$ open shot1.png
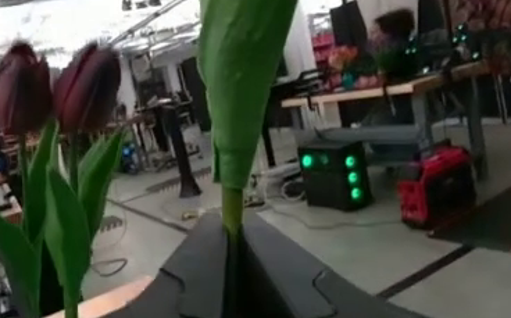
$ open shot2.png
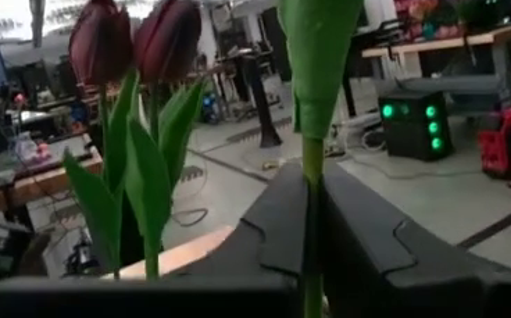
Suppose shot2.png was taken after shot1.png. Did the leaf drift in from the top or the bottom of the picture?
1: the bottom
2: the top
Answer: 1
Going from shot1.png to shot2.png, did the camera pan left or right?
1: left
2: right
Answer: 1
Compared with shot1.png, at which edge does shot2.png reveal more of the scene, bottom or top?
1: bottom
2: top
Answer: 1
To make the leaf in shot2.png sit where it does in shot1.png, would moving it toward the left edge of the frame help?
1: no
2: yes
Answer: 2
